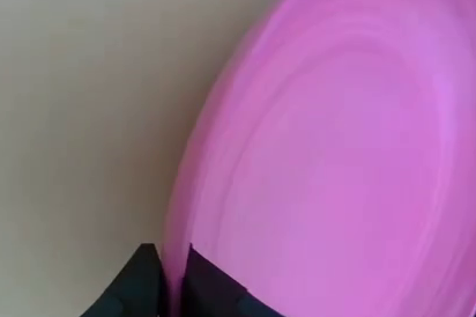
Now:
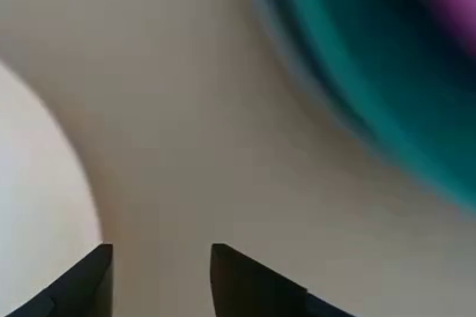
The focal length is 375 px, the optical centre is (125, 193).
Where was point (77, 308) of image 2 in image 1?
on the gripper
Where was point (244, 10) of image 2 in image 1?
out of view
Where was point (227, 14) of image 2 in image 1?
out of view
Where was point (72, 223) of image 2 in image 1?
out of view
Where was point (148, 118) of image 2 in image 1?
out of view
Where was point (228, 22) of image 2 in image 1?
out of view
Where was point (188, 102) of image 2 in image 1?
out of view
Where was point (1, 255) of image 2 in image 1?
out of view
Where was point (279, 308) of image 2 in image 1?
on the gripper
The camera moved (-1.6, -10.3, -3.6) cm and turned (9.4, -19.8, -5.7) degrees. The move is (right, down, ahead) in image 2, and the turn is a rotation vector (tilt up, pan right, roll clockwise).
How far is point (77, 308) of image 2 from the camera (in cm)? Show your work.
In image 1: it moves with the camera, so can't triangulate
Estimated depth ~ 6.7 cm
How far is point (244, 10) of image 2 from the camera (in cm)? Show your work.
In image 1: out of view, so can't triangulate
Estimated depth ~ 15.1 cm
